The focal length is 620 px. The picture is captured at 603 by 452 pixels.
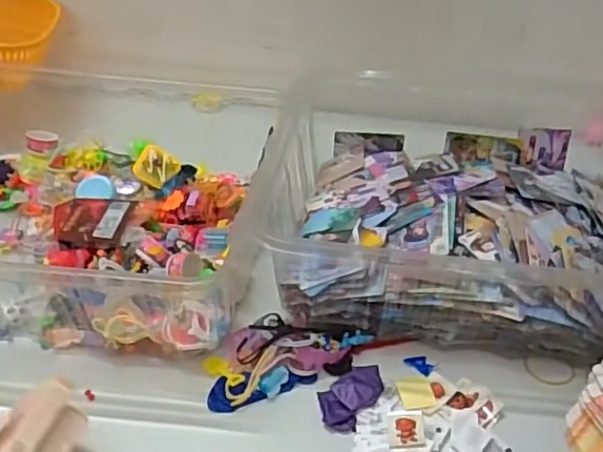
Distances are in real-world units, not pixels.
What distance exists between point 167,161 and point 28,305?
24.1 centimetres

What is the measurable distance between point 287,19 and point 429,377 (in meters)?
0.865

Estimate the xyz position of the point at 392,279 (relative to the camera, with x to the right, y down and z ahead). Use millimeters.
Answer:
(82, 48, 558)

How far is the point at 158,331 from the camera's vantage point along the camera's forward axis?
0.562 metres

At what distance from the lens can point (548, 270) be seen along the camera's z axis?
555 mm

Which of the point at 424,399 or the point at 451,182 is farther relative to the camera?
the point at 451,182

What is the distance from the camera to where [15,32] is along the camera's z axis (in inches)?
38.68

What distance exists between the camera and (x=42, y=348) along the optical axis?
59.9 cm

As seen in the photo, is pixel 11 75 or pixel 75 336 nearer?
pixel 75 336

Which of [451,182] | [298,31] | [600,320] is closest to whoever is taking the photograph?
[600,320]

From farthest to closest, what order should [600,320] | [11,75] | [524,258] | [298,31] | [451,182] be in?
[298,31] > [11,75] > [451,182] > [524,258] > [600,320]

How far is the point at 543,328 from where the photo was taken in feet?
1.793

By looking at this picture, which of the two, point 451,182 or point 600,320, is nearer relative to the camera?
point 600,320

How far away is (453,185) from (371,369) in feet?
0.775

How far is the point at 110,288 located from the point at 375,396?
267 mm

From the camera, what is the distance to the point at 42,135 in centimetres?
78.8

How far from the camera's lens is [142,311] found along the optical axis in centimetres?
59.6

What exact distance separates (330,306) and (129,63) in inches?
32.39

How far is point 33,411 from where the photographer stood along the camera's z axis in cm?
44.1

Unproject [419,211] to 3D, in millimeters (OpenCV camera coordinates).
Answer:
(118, -14, 620)

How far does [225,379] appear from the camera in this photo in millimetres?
557

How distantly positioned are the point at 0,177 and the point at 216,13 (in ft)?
1.955

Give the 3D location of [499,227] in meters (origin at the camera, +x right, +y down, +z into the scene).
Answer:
(0.194, 0.002, 0.604)
